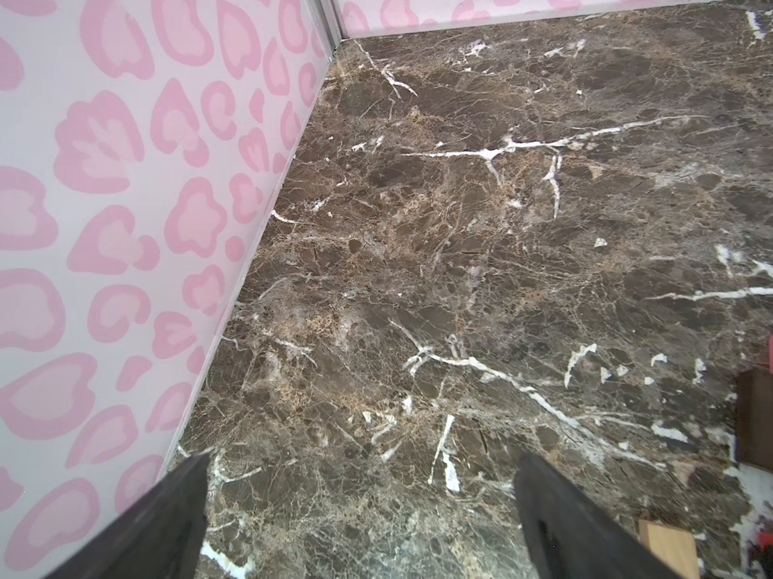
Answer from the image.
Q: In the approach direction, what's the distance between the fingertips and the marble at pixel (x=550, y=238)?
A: 0.237 meters
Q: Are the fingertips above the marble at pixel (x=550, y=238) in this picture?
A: no
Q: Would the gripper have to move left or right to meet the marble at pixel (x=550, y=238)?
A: right
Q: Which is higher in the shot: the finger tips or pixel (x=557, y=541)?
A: the finger tips
